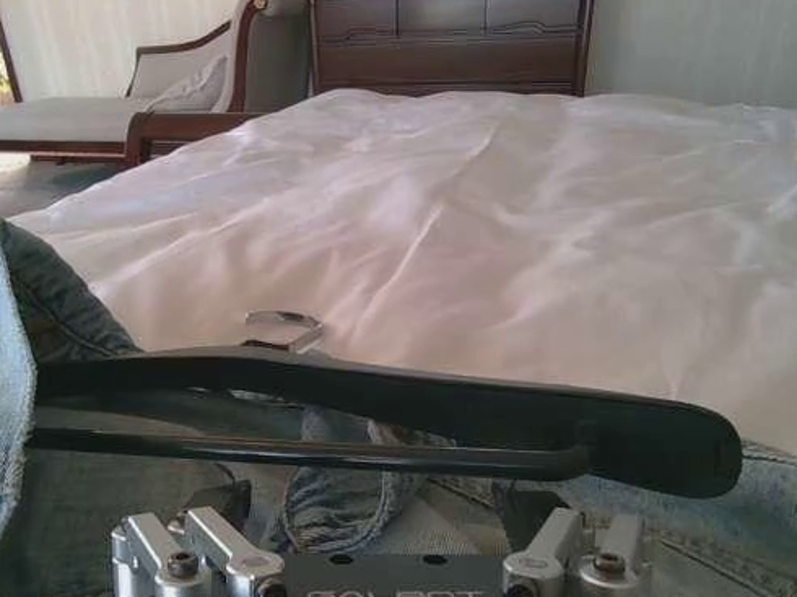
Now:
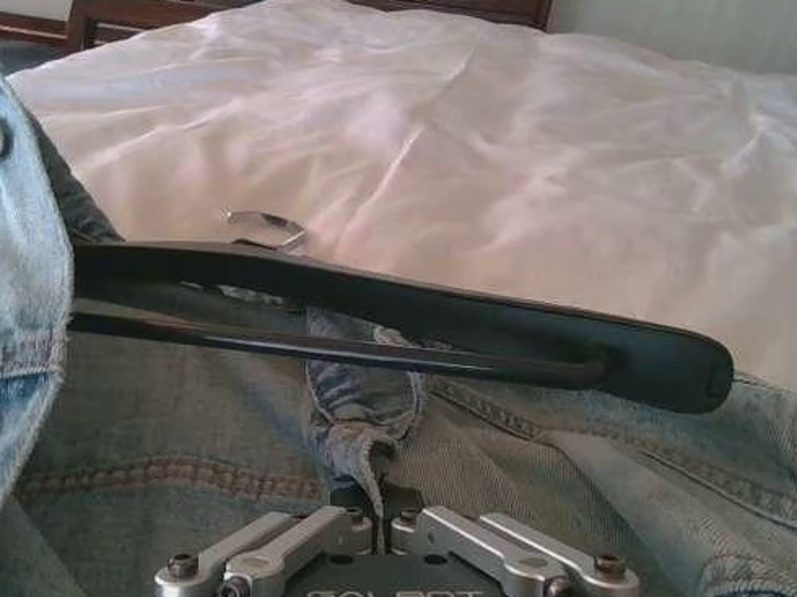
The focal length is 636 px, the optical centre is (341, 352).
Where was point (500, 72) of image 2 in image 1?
[526, 142]
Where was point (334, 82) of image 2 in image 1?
[358, 171]
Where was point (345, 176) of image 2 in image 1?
[362, 263]
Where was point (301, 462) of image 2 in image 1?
hidden
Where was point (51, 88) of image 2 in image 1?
[93, 208]
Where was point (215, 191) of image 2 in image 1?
[233, 290]
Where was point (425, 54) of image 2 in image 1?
[450, 134]
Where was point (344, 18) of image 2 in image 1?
[373, 110]
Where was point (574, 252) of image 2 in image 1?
[599, 319]
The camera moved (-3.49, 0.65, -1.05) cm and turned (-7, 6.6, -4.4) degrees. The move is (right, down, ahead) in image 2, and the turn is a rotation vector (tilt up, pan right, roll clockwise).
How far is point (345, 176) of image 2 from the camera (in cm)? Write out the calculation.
In image 1: (362, 263)
Lens distortion: small
With the camera's turn undone = (362, 263) rotated by (7, -6.6, 4.4) degrees = (298, 181)
Shift in x = 298 − 345 = -47 px
Pixels from centre = 298 − 341 = -43 px
Depth = (focal length × move right − pixels from centre × move ahead) ÷ shift = (636 × (-3.49) − (-43) × (-1.05)) ÷ (-47) = (-2219.64 − 45.15) ÷ (-47) = -2264.79 ÷ (-47) = 48.2 cm
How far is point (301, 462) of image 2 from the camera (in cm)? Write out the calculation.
In image 1: hidden, so can't triangulate
Depth ≈ 23.4 cm
